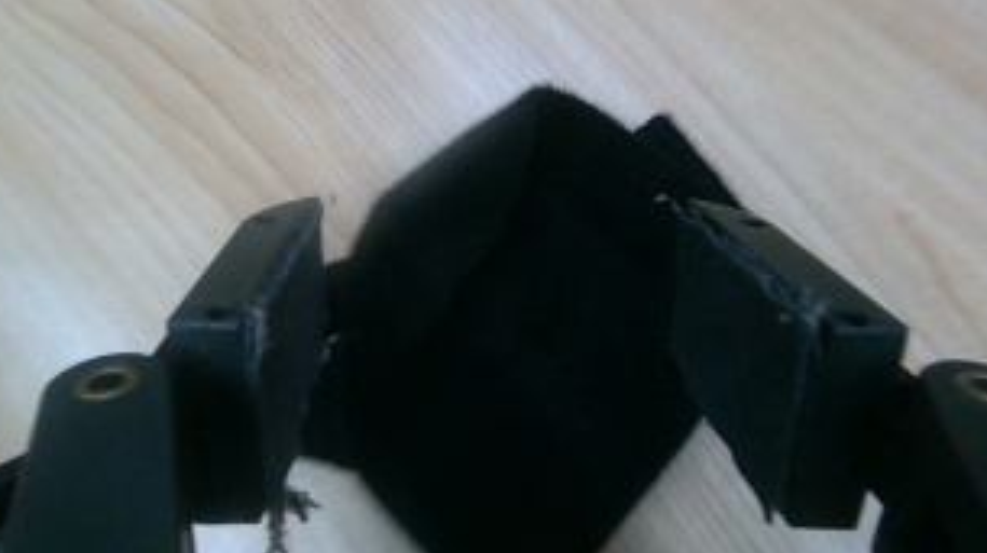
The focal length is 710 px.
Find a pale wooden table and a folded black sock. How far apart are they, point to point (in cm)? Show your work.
Pale wooden table: at (69, 30), depth ≈ 19.2 cm
Folded black sock: at (522, 354), depth ≈ 13.7 cm
Difference across the image ≈ 14.0 cm
Depth difference = 19.2 - 13.7 = 5.5 cm
Distance = sqrt(difference across the image^2 + depth difference^2) = sqrt(14.0^2 + 5.5^2) = 15.0 cm
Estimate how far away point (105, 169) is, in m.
0.174
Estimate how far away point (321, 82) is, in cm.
18.0
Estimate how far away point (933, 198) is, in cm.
15.8
